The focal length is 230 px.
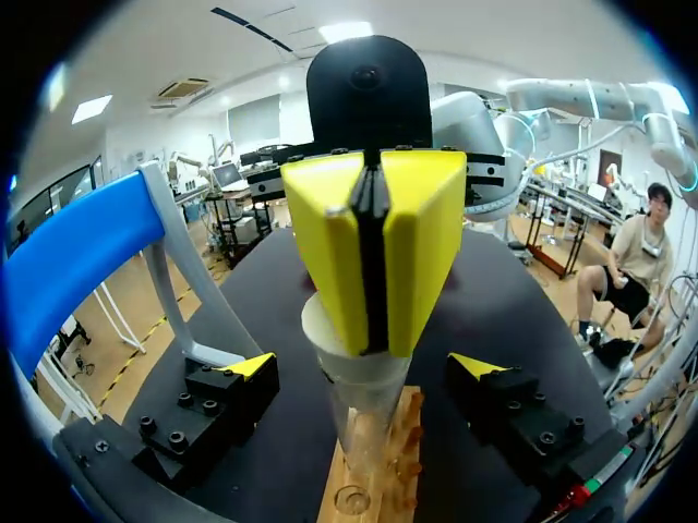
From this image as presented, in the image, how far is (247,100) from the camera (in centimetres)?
388.3

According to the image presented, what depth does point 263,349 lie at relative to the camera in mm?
298

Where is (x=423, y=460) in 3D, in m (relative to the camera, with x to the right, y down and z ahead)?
(0.062, 0.185, 0.165)

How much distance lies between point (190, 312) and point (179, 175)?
66.71 inches

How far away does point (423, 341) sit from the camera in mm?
304

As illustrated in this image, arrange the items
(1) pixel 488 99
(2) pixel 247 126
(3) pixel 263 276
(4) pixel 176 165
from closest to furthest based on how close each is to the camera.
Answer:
(3) pixel 263 276, (4) pixel 176 165, (1) pixel 488 99, (2) pixel 247 126

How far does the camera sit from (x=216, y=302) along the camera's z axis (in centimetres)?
19.4

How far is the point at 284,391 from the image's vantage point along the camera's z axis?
0.241 meters

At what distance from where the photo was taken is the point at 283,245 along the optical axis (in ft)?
1.922

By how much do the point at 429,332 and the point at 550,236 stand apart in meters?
3.492

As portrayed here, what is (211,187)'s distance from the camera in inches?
86.43

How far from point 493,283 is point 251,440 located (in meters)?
0.473

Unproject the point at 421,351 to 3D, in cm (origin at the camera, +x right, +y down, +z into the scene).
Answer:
(8.2, 10.6, 29.0)

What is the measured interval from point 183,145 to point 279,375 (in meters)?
5.589

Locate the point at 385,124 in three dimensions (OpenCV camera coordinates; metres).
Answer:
(0.014, -0.079, 0.105)

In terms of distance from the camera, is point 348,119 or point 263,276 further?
point 263,276

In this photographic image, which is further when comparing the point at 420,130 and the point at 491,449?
the point at 491,449

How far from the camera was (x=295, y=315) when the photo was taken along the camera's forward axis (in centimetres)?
35.9

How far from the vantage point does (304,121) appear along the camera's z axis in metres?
4.345

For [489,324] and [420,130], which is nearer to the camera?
[420,130]

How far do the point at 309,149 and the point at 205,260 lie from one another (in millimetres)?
2734

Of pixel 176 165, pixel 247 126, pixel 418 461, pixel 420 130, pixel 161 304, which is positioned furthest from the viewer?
pixel 247 126

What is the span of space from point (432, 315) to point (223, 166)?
7.460 ft
